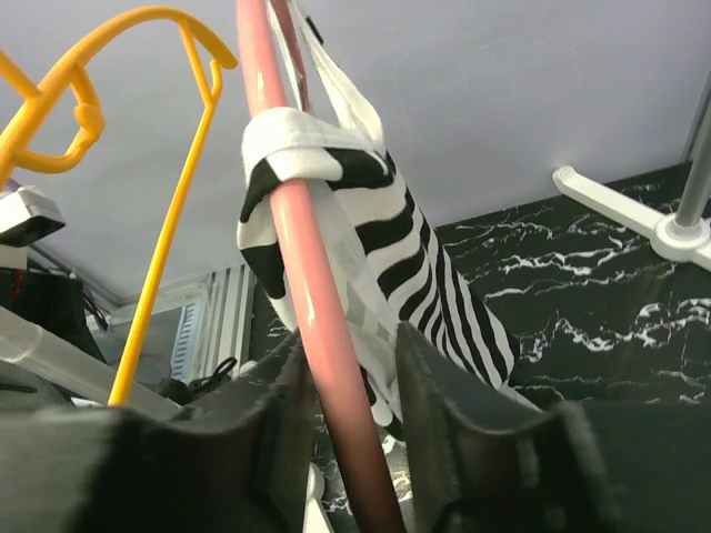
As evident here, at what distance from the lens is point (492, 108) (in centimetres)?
56.2

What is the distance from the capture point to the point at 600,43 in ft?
1.658

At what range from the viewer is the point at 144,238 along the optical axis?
0.713 meters

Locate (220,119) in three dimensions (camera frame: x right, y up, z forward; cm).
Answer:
(-17.9, 19.5, 55.6)

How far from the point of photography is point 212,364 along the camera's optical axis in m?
0.667

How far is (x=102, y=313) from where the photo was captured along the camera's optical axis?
2.637 ft

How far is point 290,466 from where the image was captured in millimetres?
82

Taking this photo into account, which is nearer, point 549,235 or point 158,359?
point 549,235

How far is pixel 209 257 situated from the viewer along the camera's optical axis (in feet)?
2.499

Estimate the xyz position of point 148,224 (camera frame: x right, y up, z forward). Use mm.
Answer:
(-338, 74, 691)

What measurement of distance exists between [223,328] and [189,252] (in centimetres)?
15.0

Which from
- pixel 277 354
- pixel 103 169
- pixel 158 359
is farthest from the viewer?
pixel 158 359

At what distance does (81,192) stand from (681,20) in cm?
80.6

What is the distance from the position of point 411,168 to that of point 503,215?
0.162 meters

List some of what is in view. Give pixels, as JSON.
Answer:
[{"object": "pink hanger", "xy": [298, 233]}]

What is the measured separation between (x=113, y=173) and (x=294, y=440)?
646 mm

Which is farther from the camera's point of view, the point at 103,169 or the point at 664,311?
the point at 103,169

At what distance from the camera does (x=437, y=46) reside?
1.631 ft
